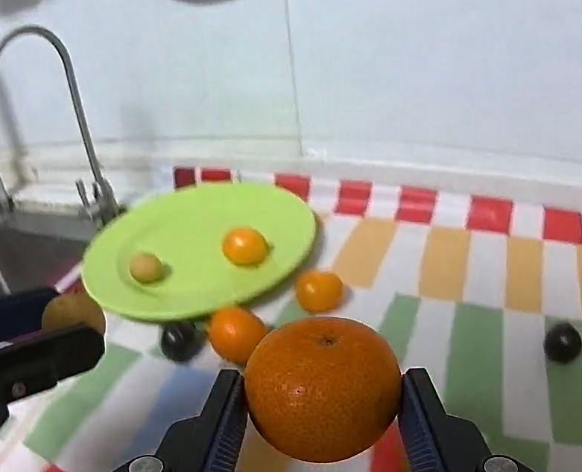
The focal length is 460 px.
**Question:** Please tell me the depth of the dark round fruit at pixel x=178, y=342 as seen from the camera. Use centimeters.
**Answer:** 29.7

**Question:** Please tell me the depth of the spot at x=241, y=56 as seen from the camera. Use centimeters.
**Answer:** 45.6

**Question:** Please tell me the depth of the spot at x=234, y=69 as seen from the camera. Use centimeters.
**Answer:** 46.7

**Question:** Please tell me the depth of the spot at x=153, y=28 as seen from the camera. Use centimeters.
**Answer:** 47.2

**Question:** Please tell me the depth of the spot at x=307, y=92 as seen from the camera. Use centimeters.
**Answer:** 45.2

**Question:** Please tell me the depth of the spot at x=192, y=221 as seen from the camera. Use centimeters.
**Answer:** 46.3

